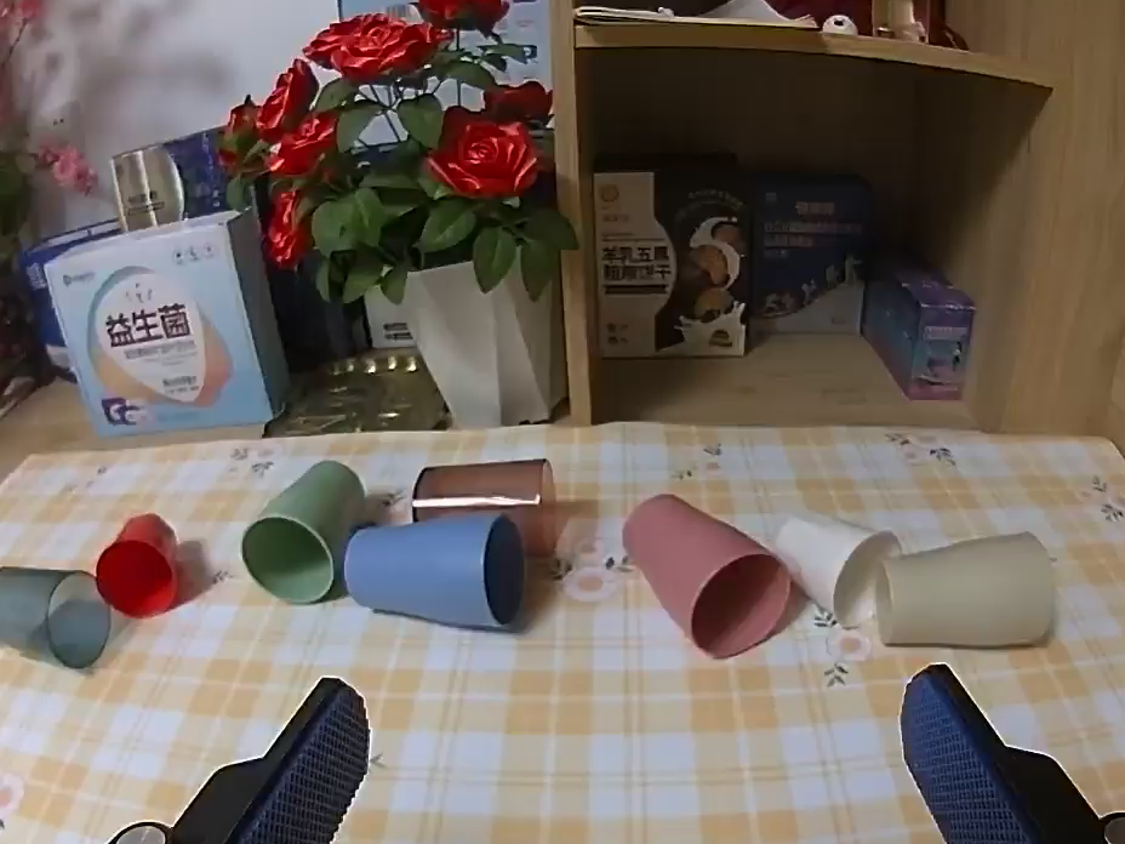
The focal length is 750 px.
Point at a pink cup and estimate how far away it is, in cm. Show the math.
Pixel: (731, 604)
Edges: (650, 499), (766, 637)
Apparent size = sqrt((766 - 650)**2 + (637 - 499)**2) = 180 px
Real size ~ 11.6 cm
Depth = focal length * real size / apparent size = 750 * 11.6 / 180 = 48.3 cm
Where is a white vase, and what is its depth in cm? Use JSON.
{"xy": [495, 352], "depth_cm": 66.4}
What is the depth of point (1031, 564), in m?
0.408
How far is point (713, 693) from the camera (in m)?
0.425
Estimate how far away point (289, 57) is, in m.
0.795
